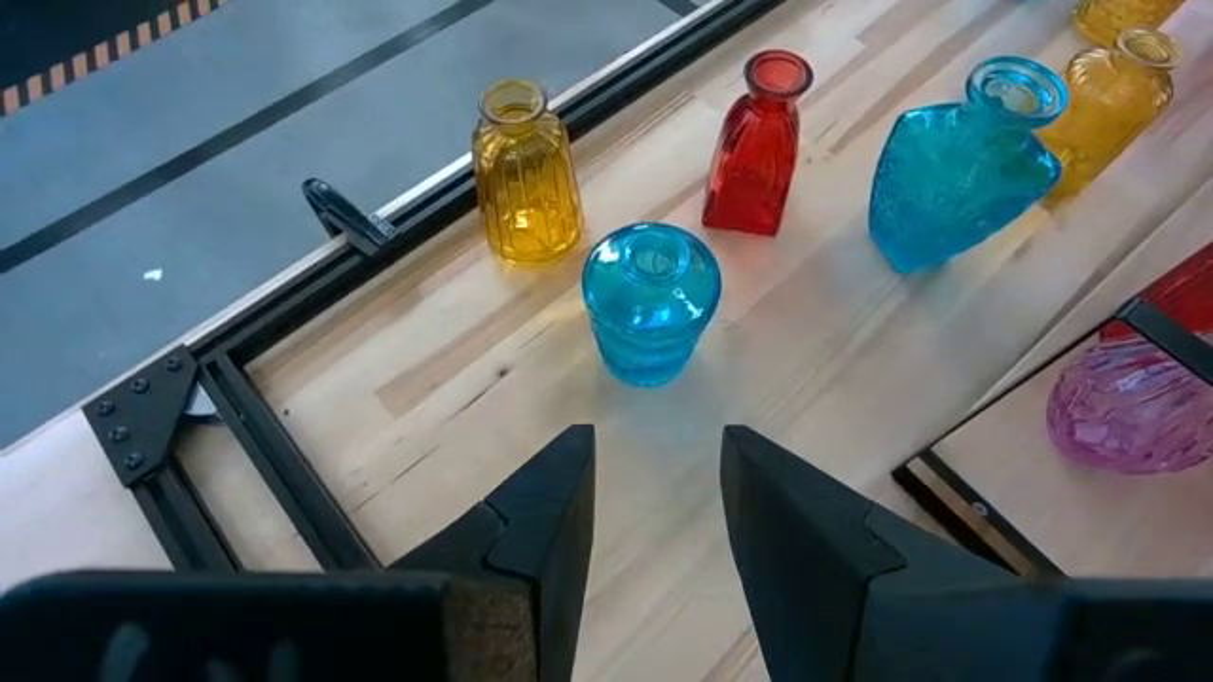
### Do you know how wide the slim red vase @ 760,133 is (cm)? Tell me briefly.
Around 4.6 cm, I'd say.

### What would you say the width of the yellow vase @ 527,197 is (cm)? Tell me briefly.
That'd be about 5.5 cm.

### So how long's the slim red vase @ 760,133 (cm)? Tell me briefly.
About 11.2 cm.

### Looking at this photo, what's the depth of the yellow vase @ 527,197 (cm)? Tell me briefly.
I'd estimate 35.4 cm.

